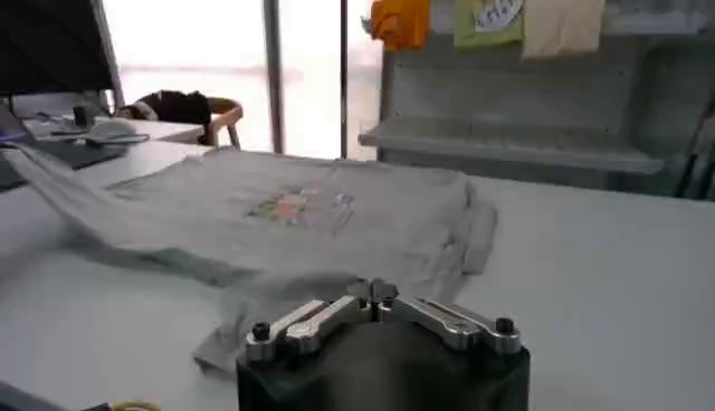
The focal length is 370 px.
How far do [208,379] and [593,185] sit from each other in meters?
1.55

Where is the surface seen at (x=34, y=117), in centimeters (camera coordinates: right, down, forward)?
(-90.8, -26.2, 101.4)

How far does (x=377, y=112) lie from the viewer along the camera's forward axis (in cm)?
182.5

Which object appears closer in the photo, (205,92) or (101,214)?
(101,214)

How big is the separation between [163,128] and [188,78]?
4.496 ft

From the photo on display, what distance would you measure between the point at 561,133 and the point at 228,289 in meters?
1.33

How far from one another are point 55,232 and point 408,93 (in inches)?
53.04

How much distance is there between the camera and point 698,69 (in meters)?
0.97

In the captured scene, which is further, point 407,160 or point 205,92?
point 205,92

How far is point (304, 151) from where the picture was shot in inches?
82.51

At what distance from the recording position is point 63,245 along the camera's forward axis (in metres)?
0.42

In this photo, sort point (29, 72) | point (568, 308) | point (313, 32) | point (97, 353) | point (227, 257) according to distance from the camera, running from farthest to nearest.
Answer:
1. point (313, 32)
2. point (29, 72)
3. point (227, 257)
4. point (568, 308)
5. point (97, 353)

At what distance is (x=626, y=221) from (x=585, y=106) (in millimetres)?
1057

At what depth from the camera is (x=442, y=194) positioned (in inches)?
22.91

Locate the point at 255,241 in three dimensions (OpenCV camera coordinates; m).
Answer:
(-0.125, 0.034, 0.433)

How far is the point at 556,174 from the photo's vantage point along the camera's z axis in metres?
1.44

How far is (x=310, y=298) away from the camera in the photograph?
33.9 centimetres

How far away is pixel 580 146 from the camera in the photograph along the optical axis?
1154 mm

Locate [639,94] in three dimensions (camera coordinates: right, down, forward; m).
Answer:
(0.942, -0.400, 1.241)

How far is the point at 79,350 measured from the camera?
0.28 meters

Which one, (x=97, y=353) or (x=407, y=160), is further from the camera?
(x=407, y=160)

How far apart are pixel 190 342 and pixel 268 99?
76.56 inches

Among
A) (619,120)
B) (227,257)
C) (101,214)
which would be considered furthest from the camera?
(619,120)
